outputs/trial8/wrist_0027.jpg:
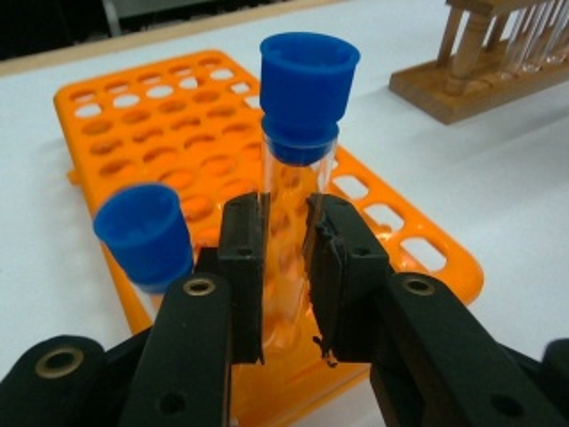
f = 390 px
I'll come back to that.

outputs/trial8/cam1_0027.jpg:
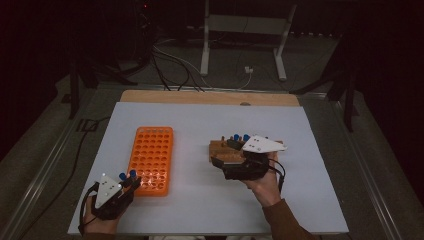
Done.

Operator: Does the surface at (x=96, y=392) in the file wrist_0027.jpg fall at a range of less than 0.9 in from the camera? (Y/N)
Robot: N
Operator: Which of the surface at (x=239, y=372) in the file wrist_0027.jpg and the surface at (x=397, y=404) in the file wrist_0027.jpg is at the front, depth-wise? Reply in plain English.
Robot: Should be the surface at (x=397, y=404) in the file wrist_0027.jpg.
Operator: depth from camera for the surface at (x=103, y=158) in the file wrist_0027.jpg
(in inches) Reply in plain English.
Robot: I'd estimate 7.5 in.
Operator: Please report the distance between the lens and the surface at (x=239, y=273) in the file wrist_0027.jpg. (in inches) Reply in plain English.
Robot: Approximately 3.0 in.
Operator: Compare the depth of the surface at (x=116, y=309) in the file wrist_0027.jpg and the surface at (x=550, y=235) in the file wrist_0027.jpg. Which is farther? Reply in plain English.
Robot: My answer is the surface at (x=550, y=235) in the file wrist_0027.jpg.
